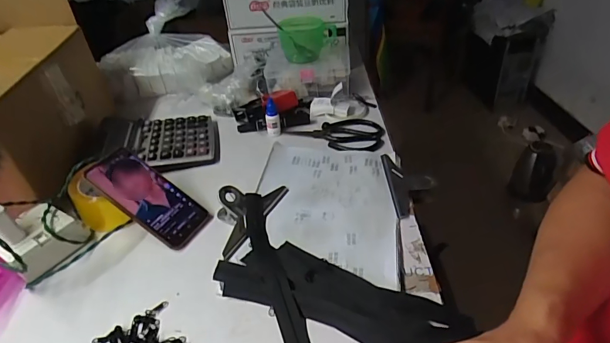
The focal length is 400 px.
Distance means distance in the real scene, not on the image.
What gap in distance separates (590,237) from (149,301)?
0.461 metres

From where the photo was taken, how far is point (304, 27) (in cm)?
88.7

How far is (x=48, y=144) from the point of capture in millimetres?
661

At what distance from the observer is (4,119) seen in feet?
1.983

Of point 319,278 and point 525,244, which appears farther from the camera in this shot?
point 525,244

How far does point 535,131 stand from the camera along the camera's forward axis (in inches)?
78.09

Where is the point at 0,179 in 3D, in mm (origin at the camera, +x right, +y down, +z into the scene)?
(-401, 11, 534)

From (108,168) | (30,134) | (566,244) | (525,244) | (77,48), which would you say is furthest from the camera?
(525,244)

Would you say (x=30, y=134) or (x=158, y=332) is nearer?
(x=158, y=332)

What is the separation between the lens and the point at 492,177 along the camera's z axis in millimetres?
1912

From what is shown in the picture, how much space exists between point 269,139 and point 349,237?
0.977 feet

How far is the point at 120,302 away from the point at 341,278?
0.261m

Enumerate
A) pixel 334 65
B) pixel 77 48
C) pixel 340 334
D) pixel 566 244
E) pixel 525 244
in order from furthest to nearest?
pixel 525 244 > pixel 334 65 > pixel 77 48 > pixel 340 334 > pixel 566 244

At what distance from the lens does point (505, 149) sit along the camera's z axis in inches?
77.02

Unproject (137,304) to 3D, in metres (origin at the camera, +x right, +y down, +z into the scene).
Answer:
(-0.196, 0.156, 0.468)

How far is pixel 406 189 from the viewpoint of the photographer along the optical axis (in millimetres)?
597

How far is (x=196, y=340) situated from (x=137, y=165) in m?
0.273

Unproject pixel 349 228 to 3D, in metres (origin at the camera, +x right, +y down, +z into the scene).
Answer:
(0.060, 0.076, 0.529)

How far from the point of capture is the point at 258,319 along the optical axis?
0.444 metres

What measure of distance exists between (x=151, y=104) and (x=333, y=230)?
0.599 meters

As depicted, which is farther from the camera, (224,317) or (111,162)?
(111,162)

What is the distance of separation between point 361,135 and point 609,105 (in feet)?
5.252

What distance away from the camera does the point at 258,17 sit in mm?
875
